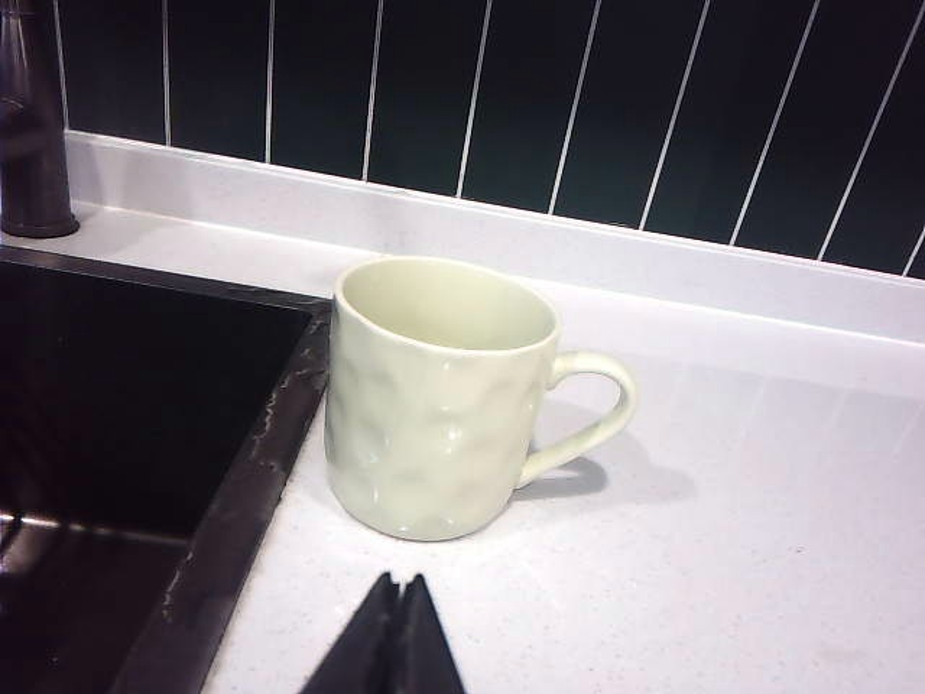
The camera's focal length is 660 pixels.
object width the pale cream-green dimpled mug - 0.123 meters
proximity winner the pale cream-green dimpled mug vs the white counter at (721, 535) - the pale cream-green dimpled mug
